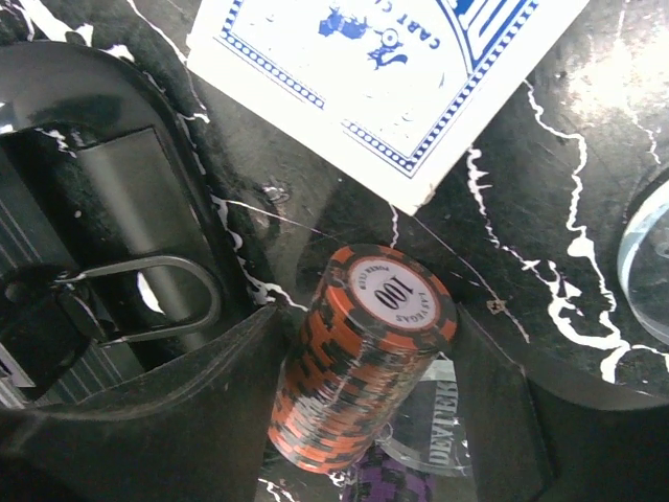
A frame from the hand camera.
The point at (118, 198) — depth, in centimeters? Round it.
I'd say 13 centimeters.
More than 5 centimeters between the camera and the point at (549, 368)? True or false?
True
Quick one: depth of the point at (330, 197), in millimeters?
Roughly 138 millimeters from the viewpoint.
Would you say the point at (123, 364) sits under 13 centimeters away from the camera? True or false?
False
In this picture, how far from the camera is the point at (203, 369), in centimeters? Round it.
The camera is 9 centimeters from the point at (203, 369).
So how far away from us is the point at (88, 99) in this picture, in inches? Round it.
5 inches, roughly.
